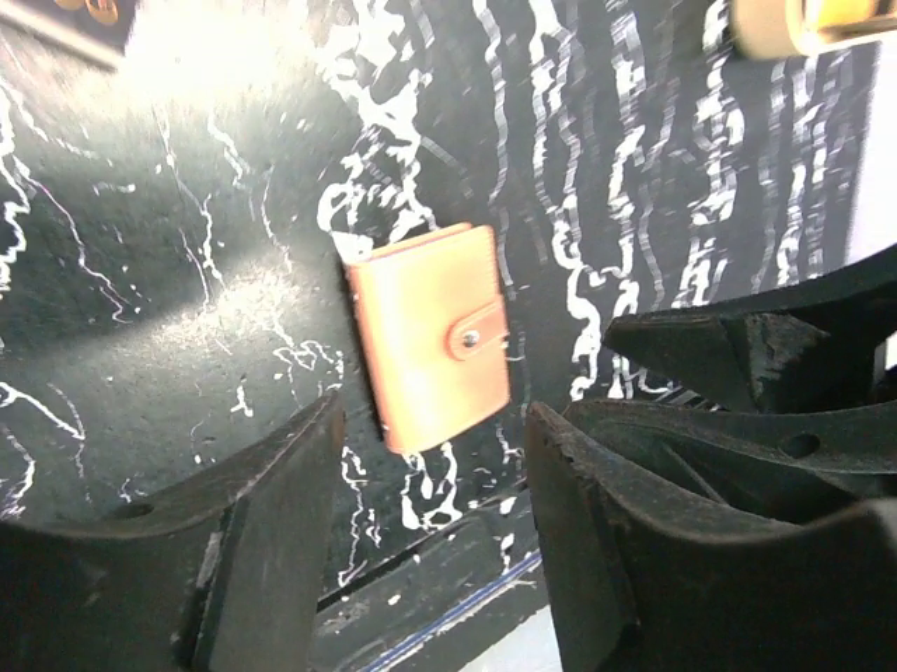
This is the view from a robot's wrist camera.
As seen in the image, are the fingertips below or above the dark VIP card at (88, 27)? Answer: below
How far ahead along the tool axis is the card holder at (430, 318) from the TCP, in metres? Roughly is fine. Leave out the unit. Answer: 0.10
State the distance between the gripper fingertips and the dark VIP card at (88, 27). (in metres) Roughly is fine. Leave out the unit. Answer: 0.16
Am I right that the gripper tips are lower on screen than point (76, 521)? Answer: no
